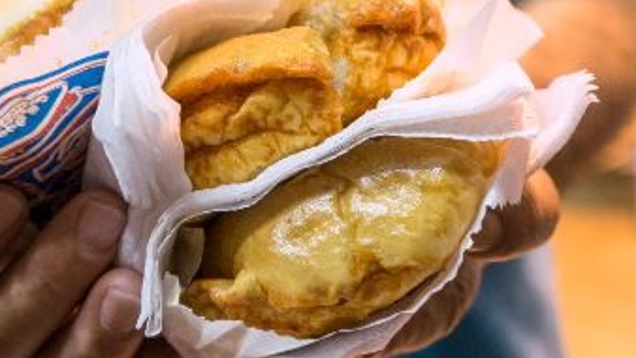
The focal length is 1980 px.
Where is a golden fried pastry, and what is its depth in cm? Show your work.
Position in the image: (341, 236)
Edge pixels: (190, 308), (499, 153)
Size in pixels = sqrt((499 - 190)^2 + (308 - 153)^2) = 346 px
Physical size ≈ 8.9 cm
Distance from the camera = focal length * physical size / size in pixels = 1980 * 8.9 / 346 = 50.9 cm
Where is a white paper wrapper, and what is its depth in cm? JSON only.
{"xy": [411, 112], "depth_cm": 50.2}
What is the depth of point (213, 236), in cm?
53.0
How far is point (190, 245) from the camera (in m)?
0.531
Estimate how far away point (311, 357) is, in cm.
52.1
